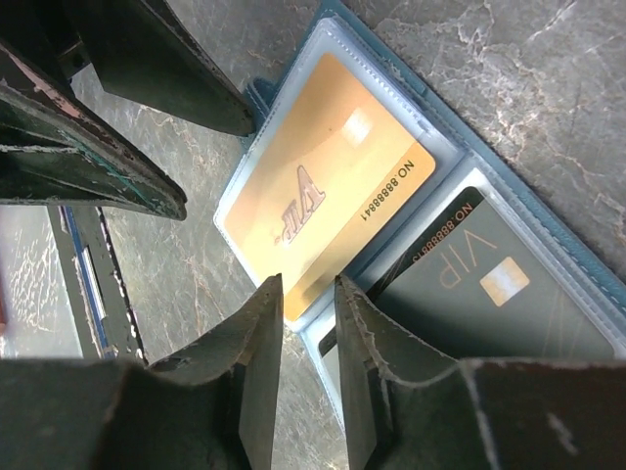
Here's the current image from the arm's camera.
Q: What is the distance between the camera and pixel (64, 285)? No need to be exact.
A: Roughly 42 centimetres.
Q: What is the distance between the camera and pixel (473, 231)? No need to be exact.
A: Roughly 11 centimetres.
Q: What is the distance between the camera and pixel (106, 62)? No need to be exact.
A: Roughly 16 centimetres.
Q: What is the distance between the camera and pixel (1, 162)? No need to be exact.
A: Roughly 15 centimetres.
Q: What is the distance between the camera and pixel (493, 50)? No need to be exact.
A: Roughly 12 centimetres.
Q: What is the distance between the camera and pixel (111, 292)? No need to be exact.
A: Roughly 33 centimetres.
